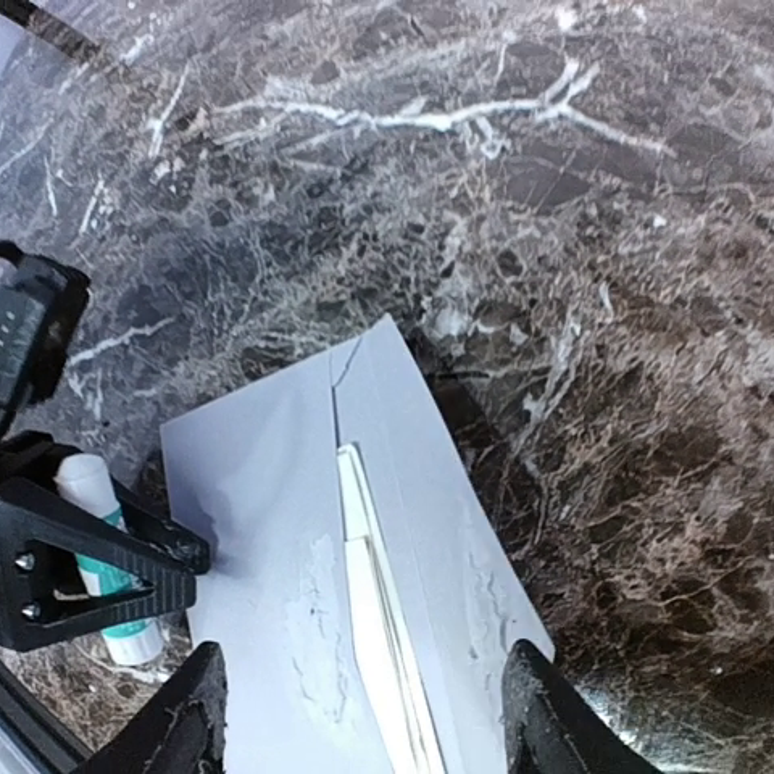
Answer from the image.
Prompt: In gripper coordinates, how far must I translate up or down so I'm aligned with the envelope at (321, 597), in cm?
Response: down 5.8 centimeters

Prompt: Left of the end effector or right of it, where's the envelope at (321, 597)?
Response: left

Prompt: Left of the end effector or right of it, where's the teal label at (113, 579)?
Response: left

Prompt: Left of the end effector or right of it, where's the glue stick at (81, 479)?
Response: left

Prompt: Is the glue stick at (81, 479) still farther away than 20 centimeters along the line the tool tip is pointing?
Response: no

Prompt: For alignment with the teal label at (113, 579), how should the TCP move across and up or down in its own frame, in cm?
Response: left 9.4 centimeters; down 5.7 centimeters

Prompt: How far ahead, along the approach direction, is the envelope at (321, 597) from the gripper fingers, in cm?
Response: approximately 7.3 centimeters

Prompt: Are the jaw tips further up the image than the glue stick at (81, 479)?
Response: no

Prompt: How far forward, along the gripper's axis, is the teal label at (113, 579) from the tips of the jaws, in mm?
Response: approximately 74 millimeters

